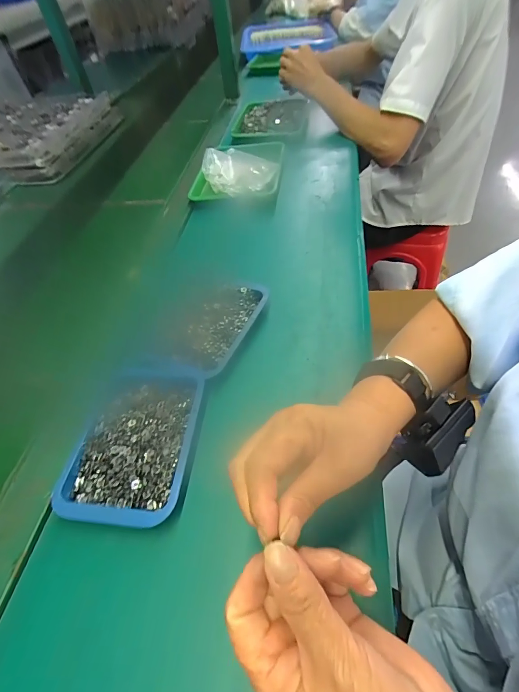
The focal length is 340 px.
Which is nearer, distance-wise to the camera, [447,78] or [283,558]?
[283,558]

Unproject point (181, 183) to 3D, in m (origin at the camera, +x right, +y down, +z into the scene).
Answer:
(-0.164, -0.342, 0.718)

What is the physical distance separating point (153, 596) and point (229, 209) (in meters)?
0.563

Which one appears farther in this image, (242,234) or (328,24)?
(328,24)

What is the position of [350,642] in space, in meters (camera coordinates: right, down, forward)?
(0.041, 0.135, 0.156)

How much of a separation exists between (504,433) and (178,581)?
0.340m

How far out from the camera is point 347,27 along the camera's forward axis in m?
1.219

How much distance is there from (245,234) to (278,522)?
54.1 centimetres

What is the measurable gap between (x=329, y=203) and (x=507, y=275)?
0.421m

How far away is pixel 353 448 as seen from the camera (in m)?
0.220

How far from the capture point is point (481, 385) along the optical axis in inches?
11.88

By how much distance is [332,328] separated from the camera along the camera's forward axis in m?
0.429

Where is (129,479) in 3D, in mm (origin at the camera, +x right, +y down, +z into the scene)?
(-118, 122, 311)

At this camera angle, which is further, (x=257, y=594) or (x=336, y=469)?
(x=336, y=469)

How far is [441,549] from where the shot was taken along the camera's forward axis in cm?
35.4

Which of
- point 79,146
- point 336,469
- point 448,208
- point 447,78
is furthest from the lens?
point 448,208

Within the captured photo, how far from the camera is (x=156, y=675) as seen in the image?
1.002ft

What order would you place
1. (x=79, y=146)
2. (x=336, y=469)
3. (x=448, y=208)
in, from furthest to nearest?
(x=448, y=208) → (x=79, y=146) → (x=336, y=469)

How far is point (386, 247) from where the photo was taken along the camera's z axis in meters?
1.103

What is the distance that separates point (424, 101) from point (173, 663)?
95.5 centimetres

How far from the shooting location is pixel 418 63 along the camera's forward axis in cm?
63.4

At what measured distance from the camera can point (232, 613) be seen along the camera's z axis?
178mm

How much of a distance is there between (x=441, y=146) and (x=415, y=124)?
15.3cm
